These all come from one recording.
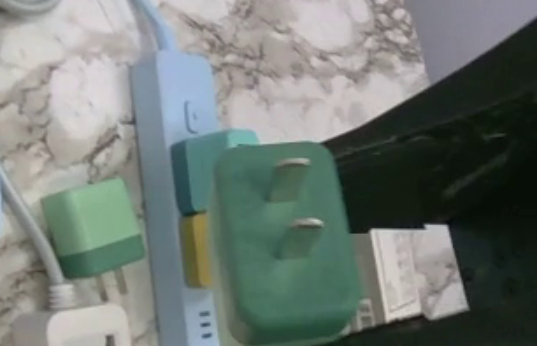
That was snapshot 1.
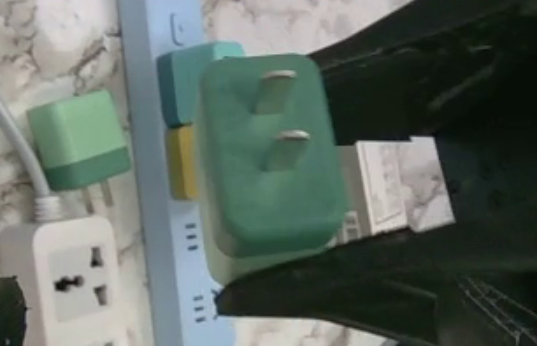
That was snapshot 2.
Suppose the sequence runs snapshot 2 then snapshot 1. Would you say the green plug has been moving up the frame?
No.
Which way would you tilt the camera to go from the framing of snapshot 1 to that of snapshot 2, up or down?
Down.
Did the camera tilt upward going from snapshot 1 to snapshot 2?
No.
